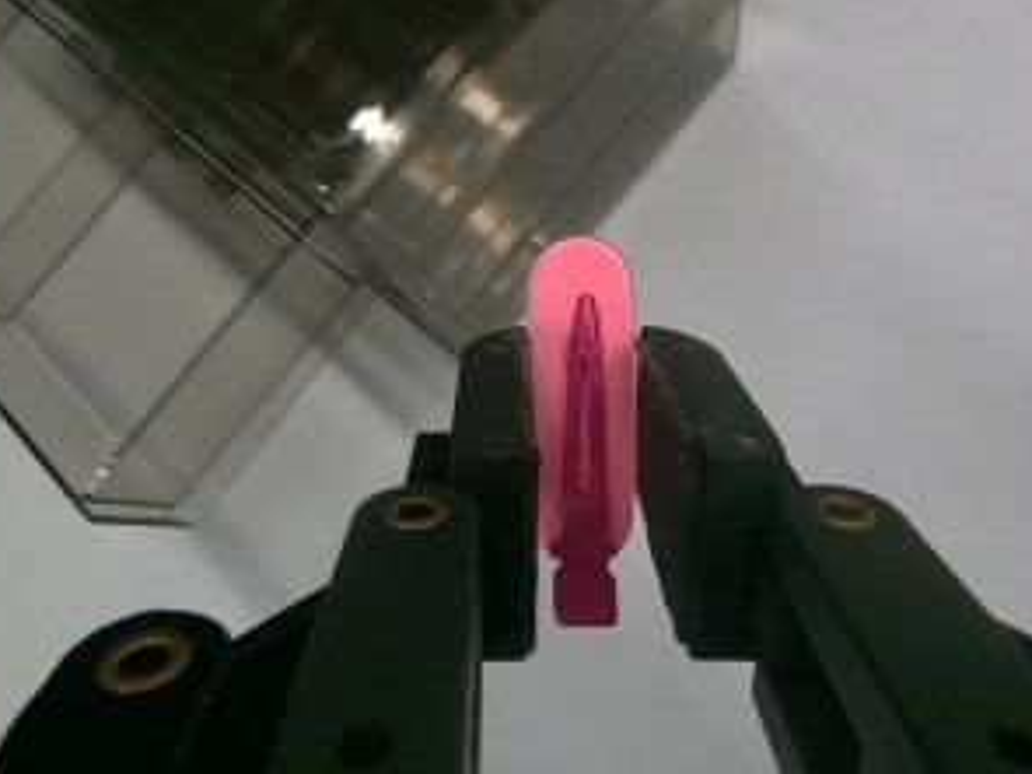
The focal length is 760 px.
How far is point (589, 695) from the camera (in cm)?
20.6
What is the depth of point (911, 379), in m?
0.212
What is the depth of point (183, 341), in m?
0.262
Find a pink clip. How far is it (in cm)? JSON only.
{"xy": [582, 355], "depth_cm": 9.5}
